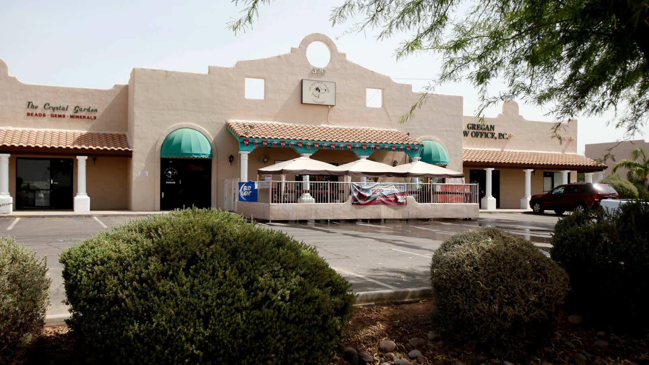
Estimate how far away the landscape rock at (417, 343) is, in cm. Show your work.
Endpoints: (408, 342), (426, 342)
Real span ≈ 16.6 cm
Span in the image = 426 - 408 = 18 px
Focal length ≈ 490 px
Depth = focal length × real span / span in the image = 490 × 16.6 / 18 = 451.9 cm
